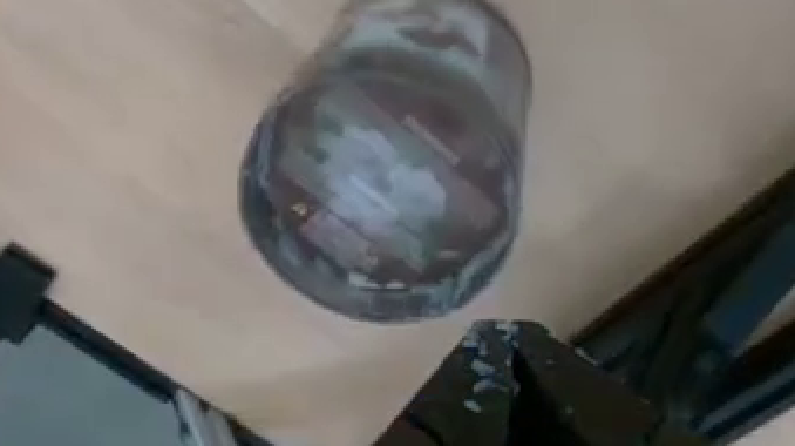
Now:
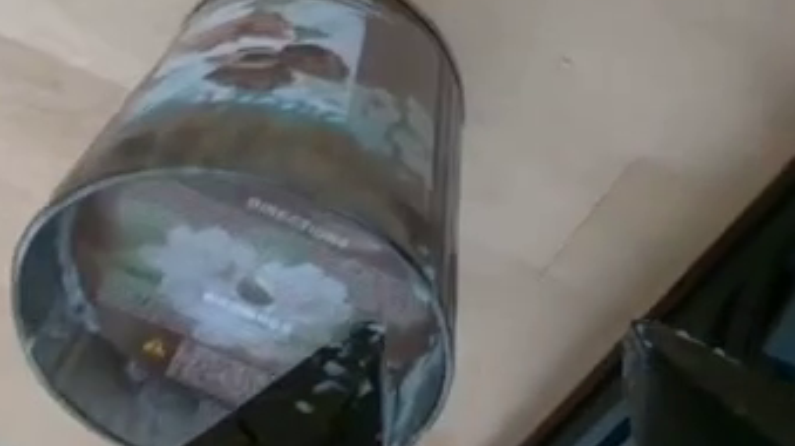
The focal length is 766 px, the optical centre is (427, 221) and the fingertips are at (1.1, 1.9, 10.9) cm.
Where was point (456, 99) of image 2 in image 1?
[529, 96]
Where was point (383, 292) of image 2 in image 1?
[471, 201]
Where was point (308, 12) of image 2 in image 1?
[454, 13]
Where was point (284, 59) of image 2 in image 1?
[442, 36]
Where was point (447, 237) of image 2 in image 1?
[518, 178]
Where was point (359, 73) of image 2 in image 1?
[486, 58]
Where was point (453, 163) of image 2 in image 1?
[524, 133]
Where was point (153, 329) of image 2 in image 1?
[303, 195]
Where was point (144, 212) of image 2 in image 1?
[333, 109]
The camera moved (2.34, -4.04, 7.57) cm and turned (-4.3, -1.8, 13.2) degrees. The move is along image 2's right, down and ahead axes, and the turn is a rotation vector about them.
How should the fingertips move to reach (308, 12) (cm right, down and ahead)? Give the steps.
Match in image 1: (454, 13)
Lens distortion: small
With the camera's turn undone = (454, 13) rotated by (4.3, 1.8, -13.2) degrees = (423, -53)
Parallax in x = 423 - 308 = 115 px
Pixels from centre = 423 - 427 = -4 px
Depth = (focal length × move right - pixels from centre × move ahead) / parallax = (766 × 2.34 - (-4) × 7.57) / 115 = (1792.44 - (-30.28)) / 115 = 1822.72 / 115 = 15.8 cm
Right of the camera = (x - centre x) × depth / focal length = (308 - 427) × 15.8 / 766 = -2.5 cm
Down from the camera = (y - centre y) × depth / focal length = (12 - 221) × 15.8 / 766 = -4.3 cm
Offset = (right, down, depth) - fingertips = (-2.5, -4.3, 15.8) - (1.1, 1.9, 10.9) = (-3.6, -6.2, 4.9) cm
Between the fingers? no
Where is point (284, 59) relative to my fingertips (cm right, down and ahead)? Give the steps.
Match in image 1: (442, 36)
Lens distortion: small
With the camera's turn undone = (442, 36) rotated by (4.3, 1.8, -13.2) degrees = (416, -27)
Parallax in x = 416 - 284 = 132 px
Pixels from centre = 416 - 427 = -11 px
Depth = (focal length × move right - pixels from centre × move ahead) / parallax = (766 × 2.34 - (-11) × 7.57) / 132 = (1792.44 - (-83.27)) / 132 = 1875.71 / 132 = 14.2 cm
Right of the camera = (x - centre x) × depth / focal length = (284 - 427) × 14.2 / 766 = -2.7 cm
Down from the camera = (y - centre y) × depth / focal length = (59 - 221) × 14.2 / 766 = -3.0 cm
Offset = (right, down, depth) - fingertips = (-2.7, -3.0, 14.2) - (1.1, 1.9, 10.9) = (-3.8, -4.9, 3.3) cm
Between the fingers? no
